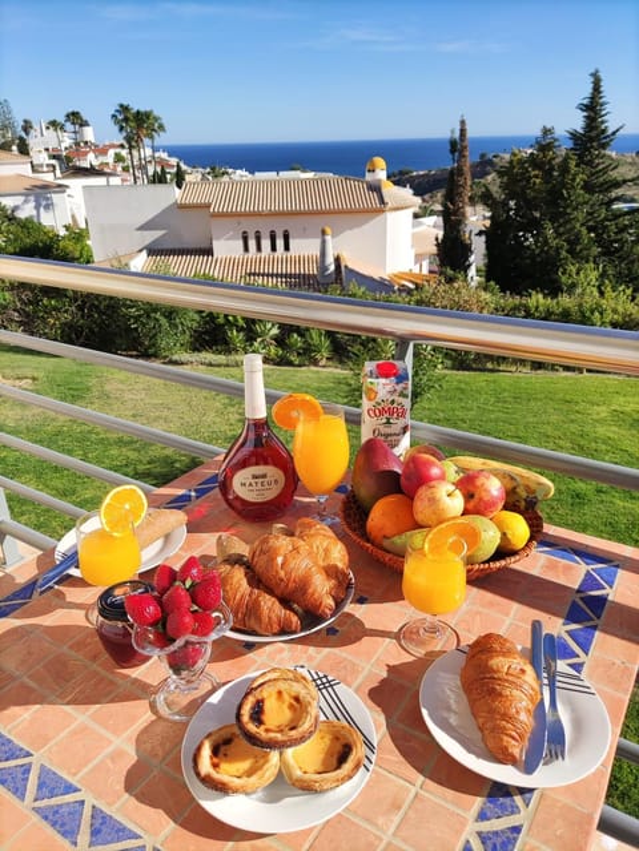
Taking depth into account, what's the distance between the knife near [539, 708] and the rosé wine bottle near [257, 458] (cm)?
About 59.5 cm.
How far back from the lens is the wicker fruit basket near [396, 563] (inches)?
About 49.9 in from the camera.
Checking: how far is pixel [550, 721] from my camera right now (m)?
Somewhere near 1.011 m.
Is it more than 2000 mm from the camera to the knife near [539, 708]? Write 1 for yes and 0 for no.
0
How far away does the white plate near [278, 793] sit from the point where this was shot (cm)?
The camera is 94.2 cm from the white plate near [278, 793].
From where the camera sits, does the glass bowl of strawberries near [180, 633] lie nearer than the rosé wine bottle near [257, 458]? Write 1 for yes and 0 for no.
1
